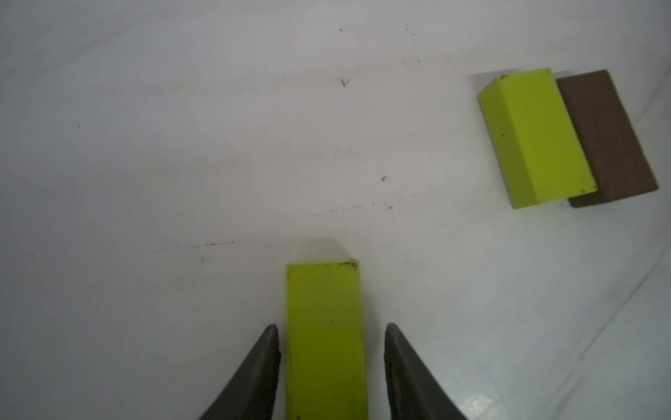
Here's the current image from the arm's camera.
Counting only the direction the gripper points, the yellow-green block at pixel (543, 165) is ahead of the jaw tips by 1.5 in.
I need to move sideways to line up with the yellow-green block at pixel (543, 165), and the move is 3.8 in to the right.
